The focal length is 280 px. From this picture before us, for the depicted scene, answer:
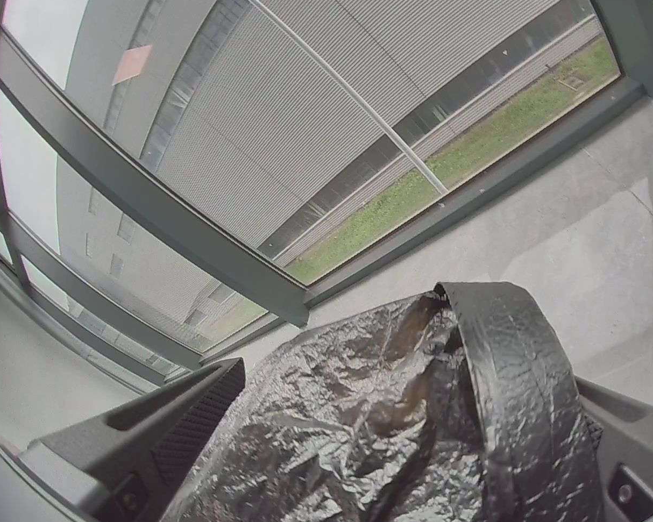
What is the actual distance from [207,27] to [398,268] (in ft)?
3.118

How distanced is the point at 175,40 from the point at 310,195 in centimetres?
61.4

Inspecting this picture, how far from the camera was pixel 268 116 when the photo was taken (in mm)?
716

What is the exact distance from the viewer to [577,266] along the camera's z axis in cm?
44.4

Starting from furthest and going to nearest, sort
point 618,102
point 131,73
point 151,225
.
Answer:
point 151,225, point 131,73, point 618,102

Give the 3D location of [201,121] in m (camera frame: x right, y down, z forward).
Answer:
(-0.393, -0.408, 0.757)

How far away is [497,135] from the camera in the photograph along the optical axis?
621 millimetres

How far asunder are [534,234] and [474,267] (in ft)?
0.610

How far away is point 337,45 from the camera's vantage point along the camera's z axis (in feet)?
1.804

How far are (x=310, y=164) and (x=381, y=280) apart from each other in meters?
0.483

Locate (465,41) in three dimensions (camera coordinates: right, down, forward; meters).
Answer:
(0.315, -0.516, 0.478)

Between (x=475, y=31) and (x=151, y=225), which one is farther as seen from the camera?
(x=151, y=225)

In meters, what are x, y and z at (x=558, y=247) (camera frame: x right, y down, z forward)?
(0.526, -0.017, 0.502)

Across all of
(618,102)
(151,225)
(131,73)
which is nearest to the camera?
(618,102)

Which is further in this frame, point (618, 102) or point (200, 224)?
point (200, 224)

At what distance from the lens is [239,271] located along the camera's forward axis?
1086mm

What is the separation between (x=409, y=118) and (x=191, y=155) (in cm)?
69.8

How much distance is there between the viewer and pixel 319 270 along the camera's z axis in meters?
1.113

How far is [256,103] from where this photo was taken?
2.277ft

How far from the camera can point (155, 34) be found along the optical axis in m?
0.582

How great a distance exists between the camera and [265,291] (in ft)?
3.710

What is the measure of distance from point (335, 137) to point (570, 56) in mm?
691

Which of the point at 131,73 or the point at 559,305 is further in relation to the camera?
the point at 131,73
